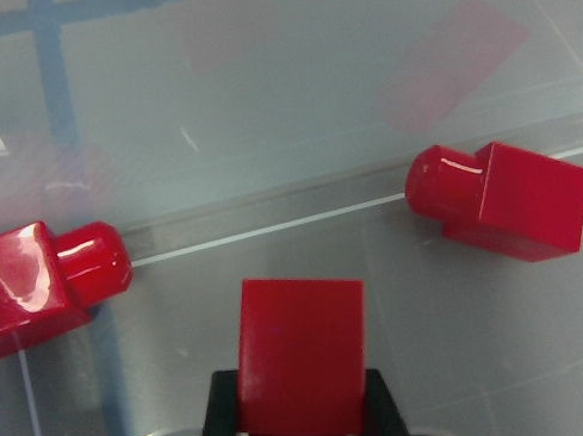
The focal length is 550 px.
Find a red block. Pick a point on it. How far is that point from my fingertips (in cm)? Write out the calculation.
Where the fingertips would meet: pixel (295, 404), depth ≈ 16.0 cm
Red block: pixel (509, 200), depth ≈ 18.9 cm
Forward = object depth − fingertip depth = 18.9 − 16.0 = 2.9 cm
Right of the fingertips ≈ 7.6 cm
Down from the fingertips ≈ -5.9 cm
Straight-line distance = √(forward² + right² + down²) = √(2.9² + 7.6² + (-5.9)²) = 10.0 cm
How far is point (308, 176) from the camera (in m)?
0.23
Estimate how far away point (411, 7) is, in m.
0.24
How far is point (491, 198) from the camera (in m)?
0.19
